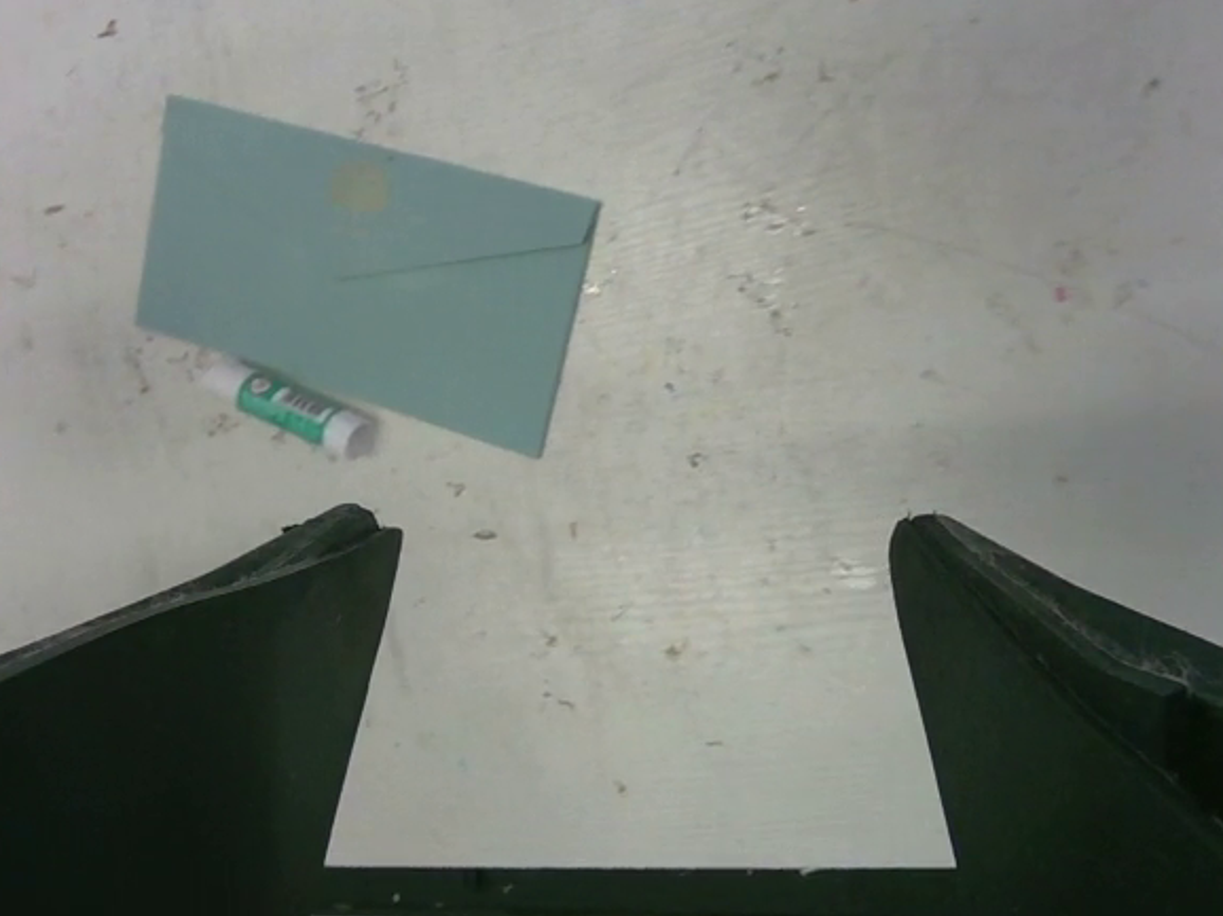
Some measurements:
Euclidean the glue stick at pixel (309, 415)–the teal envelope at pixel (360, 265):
7.1 cm
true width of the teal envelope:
11.1 cm
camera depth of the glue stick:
40.9 cm
